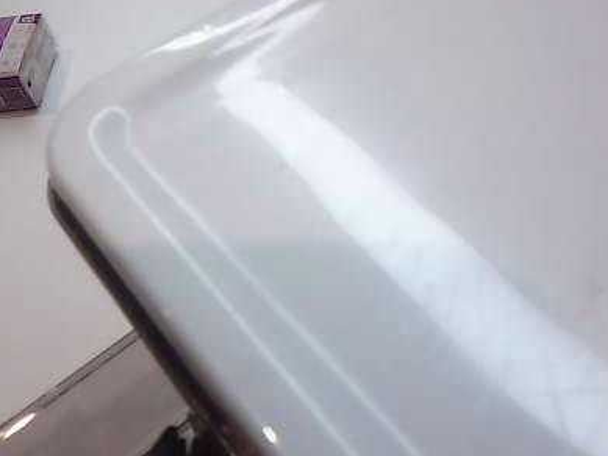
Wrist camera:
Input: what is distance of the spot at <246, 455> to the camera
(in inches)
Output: 3.5 inches.
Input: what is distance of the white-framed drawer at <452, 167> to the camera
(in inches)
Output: 4.1 inches.
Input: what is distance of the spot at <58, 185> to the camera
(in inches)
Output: 4.5 inches.
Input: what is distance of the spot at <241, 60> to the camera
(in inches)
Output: 4.9 inches.
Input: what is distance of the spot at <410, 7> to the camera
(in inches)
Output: 5.1 inches.
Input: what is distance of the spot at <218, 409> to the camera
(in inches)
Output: 3.5 inches.
